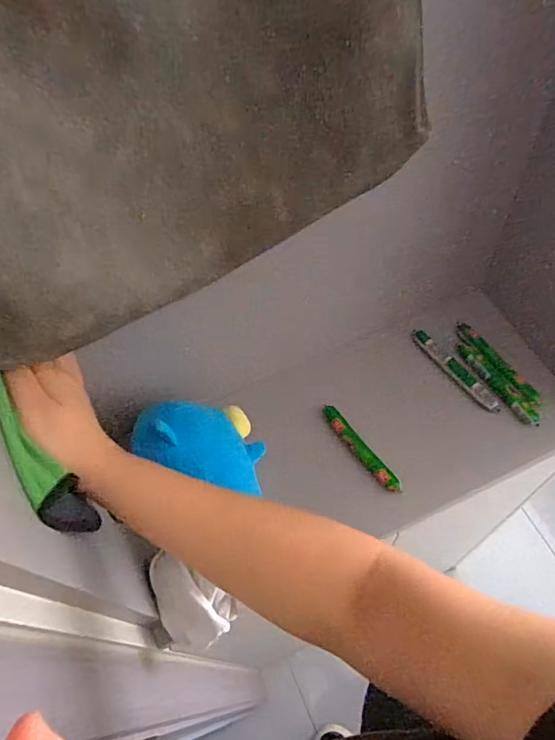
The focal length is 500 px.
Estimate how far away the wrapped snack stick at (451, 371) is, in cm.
65.0
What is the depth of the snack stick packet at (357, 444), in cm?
60.0
